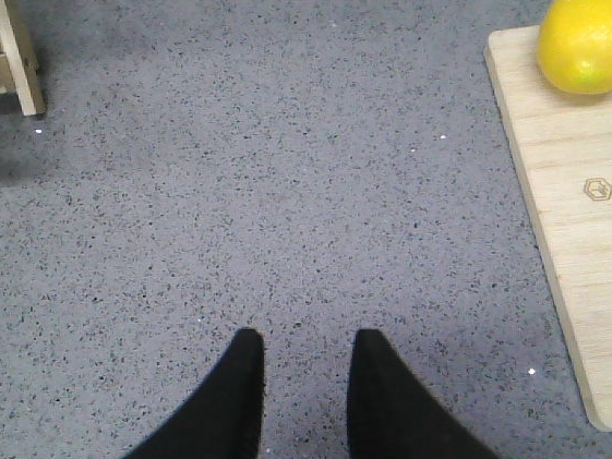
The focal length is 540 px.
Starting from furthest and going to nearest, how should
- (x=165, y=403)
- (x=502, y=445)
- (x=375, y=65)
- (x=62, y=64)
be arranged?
1. (x=62, y=64)
2. (x=375, y=65)
3. (x=165, y=403)
4. (x=502, y=445)

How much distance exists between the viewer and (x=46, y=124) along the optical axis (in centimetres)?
42.3

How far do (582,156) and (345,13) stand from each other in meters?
0.215

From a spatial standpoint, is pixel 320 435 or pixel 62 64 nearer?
pixel 320 435

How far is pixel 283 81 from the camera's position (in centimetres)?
41.8

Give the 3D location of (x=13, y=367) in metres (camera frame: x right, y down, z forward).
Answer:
(-0.187, 0.088, 0.351)

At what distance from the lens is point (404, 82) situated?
0.407m

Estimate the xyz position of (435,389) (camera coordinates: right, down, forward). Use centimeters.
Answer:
(7.7, 9.4, 32.1)

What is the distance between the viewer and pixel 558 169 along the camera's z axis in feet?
1.142

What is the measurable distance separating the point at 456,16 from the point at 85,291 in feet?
1.137

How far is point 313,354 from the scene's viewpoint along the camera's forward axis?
336 mm

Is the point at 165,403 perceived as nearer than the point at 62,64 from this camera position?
Yes

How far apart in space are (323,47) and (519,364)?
0.273m

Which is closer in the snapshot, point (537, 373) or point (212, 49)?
point (537, 373)

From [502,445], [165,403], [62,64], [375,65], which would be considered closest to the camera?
[502,445]

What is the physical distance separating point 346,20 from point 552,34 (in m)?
0.165

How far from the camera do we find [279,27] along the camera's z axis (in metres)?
0.439

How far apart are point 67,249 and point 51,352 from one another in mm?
71

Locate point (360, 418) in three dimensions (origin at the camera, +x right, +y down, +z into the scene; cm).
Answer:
(1.0, 3.5, 10.2)

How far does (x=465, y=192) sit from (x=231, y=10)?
0.815ft

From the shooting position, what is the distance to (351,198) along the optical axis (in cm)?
37.4

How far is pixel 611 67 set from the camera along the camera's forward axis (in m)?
0.315

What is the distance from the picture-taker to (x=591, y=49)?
0.318m
